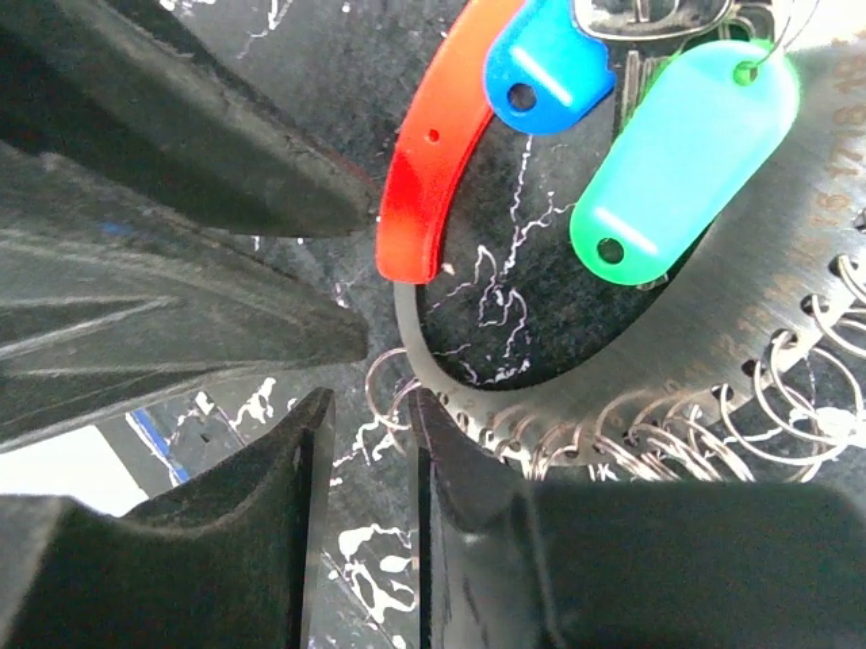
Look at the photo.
Q1. Is the teal tag at pixel [713, 118] on the right-hand or left-hand side of the blue tag at pixel [550, 80] in this picture?
A1. right

Q2. Does the gripper undershoot the blue tag at pixel [550, 80] with its fingertips when it advances 2 in in its pointing direction? True or false?
A2. False

